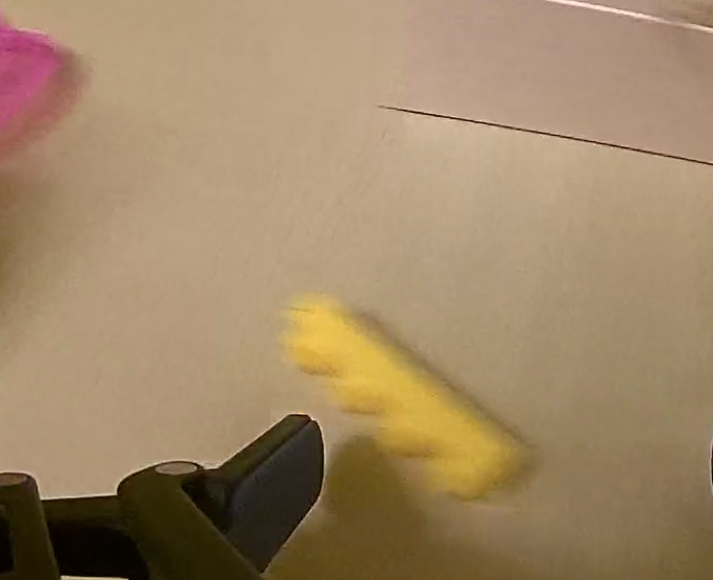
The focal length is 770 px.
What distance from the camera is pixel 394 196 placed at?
0.769 ft

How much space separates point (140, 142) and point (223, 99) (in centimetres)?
3.4

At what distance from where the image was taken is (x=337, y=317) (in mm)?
192

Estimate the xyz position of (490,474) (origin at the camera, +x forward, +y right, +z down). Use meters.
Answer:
(0.171, 0.029, 0.042)

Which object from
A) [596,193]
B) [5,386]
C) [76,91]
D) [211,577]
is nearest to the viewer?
[211,577]

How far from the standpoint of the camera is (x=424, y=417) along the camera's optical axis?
176 mm

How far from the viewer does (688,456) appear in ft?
0.57

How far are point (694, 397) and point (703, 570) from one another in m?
0.05

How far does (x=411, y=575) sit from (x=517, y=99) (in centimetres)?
15.0

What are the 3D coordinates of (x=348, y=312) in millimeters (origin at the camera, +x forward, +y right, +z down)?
(209, -2, 6)

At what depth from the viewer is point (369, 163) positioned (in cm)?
24.4

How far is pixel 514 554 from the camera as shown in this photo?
0.16m

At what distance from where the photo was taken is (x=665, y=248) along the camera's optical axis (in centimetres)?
21.6

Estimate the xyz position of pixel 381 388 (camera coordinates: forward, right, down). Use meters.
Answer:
(0.181, 0.006, 0.023)

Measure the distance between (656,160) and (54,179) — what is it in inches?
7.87

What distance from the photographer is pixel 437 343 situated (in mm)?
201

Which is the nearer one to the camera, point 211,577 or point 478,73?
point 211,577

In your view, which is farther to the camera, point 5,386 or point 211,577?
point 5,386

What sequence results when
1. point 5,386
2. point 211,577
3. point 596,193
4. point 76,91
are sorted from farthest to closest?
point 76,91 > point 596,193 > point 5,386 > point 211,577

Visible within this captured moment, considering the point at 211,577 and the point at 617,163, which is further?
the point at 617,163

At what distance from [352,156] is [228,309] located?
0.222 ft

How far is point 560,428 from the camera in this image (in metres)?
0.18

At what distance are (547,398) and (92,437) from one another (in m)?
0.12
